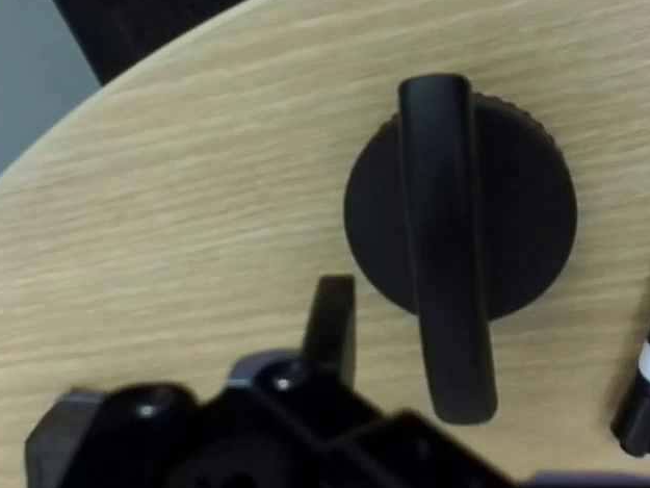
Operator: How far is the spot at 611,384 from where the picture was taken in mm? Roughly is fine. Digits only.
Robot: 247
Operator: How far is the spot at 621,306 from where the picture was taken in mm? Roughly is fine. Digits only.
Robot: 237
Operator: How far is the spot at 619,309 from where the picture was taken in mm? Roughly is fine. Digits only.
Robot: 237
Operator: How far is the spot at 578,388 from where the picture was taken in mm? Roughly is fine. Digits only.
Robot: 250
